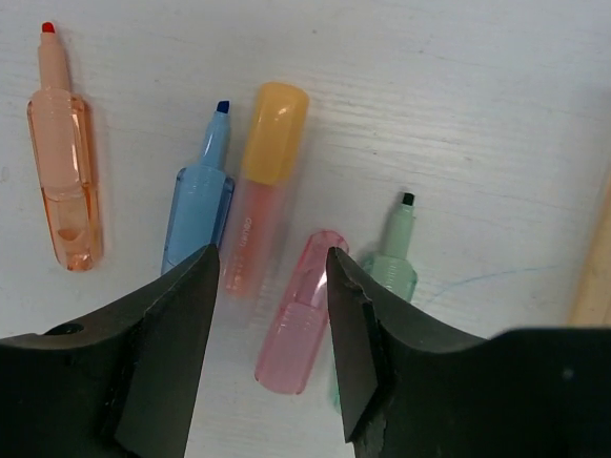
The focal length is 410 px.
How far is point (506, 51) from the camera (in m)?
0.189
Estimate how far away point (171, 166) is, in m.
0.202
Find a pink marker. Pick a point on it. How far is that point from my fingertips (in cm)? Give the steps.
Where the fingertips would meet: at (272, 258), depth ≈ 14.9 cm
Pink marker: at (294, 336), depth ≈ 20.2 cm
Forward = object depth − fingertip depth = 20.2 − 14.9 = 5.3 cm
Right of the fingertips ≈ 0.9 cm
Down from the fingertips ≈ 4.5 cm
Straight-line distance = √(forward² + right² + down²) = √(5.3² + 0.9² + 4.5²) = 7.0 cm
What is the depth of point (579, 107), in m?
0.191
